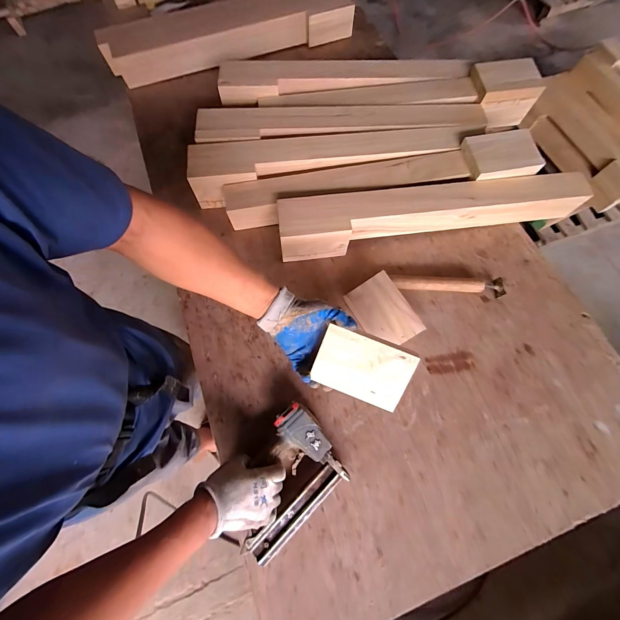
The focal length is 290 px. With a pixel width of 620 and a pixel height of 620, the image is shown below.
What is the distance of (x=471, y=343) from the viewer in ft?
2.117

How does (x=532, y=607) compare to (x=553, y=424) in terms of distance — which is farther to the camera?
(x=532, y=607)

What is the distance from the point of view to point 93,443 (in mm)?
308

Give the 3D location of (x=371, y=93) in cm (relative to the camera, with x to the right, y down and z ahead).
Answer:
(16.5, -58.4, 78.3)

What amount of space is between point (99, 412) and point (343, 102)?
864 millimetres

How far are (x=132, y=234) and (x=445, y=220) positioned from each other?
2.127 ft

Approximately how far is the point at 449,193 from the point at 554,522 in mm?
683

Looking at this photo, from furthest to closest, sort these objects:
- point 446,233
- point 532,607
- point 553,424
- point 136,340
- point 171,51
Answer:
point 532,607, point 171,51, point 446,233, point 553,424, point 136,340

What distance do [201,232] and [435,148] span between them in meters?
0.629

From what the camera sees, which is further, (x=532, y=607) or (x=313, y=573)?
(x=532, y=607)

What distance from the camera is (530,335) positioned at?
0.647 meters

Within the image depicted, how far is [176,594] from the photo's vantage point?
118.9 cm

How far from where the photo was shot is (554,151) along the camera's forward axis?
162.2 cm

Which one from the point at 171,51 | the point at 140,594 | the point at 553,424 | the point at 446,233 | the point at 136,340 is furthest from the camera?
the point at 171,51

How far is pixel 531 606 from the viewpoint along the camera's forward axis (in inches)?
53.48

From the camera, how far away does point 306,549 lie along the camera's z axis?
0.516 m

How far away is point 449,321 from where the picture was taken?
0.661 metres

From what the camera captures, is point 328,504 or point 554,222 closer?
point 328,504

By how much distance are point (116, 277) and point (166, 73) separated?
3.629ft

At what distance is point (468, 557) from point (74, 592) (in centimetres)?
58.0

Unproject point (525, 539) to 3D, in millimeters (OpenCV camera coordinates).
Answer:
(386, 412, 519)

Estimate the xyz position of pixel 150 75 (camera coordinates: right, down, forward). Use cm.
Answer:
(-49.9, -73.5, 90.6)

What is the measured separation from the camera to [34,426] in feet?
0.732
